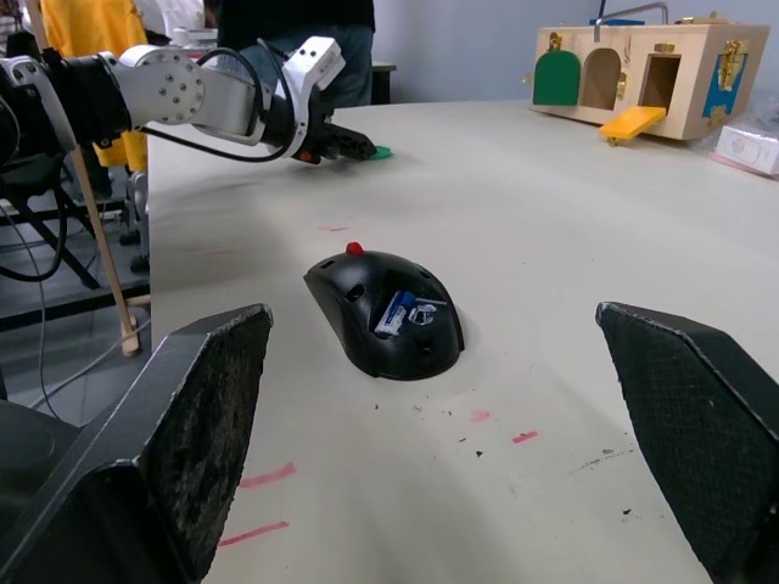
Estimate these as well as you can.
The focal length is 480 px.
**90 millimetres of clearance, enough for the glossy black mouse cover near (358, 286)? Return a boolean.**
true

